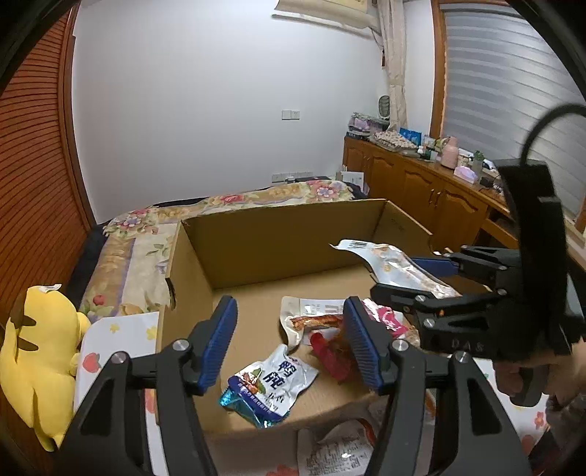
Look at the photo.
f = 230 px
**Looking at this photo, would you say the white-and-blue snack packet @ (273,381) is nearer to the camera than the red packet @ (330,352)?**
Yep.

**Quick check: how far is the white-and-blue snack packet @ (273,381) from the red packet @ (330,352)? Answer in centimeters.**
7.2 cm.

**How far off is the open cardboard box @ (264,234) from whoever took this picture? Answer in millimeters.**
299 mm.

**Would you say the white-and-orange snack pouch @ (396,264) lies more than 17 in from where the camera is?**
Nope.

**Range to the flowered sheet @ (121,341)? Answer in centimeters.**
22.6 cm.

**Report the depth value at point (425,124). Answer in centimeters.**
150.8 cm.

